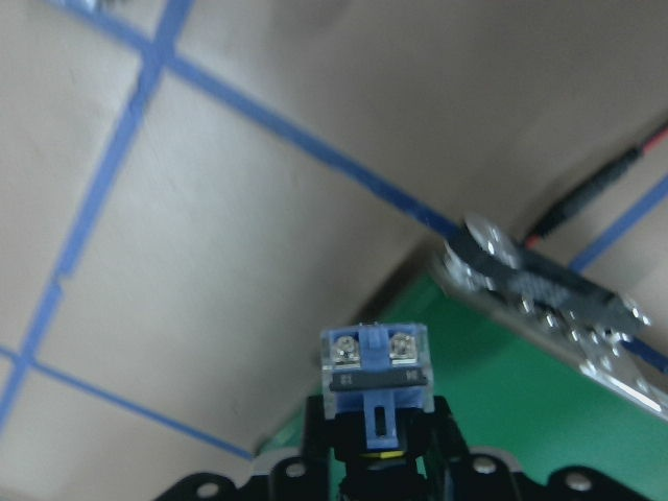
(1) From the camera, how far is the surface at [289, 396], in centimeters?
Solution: 33.0
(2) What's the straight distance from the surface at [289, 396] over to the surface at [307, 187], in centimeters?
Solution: 15.6
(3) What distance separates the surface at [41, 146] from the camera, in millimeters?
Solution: 238
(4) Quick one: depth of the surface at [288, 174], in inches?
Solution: 9.6
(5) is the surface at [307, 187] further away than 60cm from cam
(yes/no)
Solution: no
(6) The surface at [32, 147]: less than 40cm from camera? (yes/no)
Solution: yes
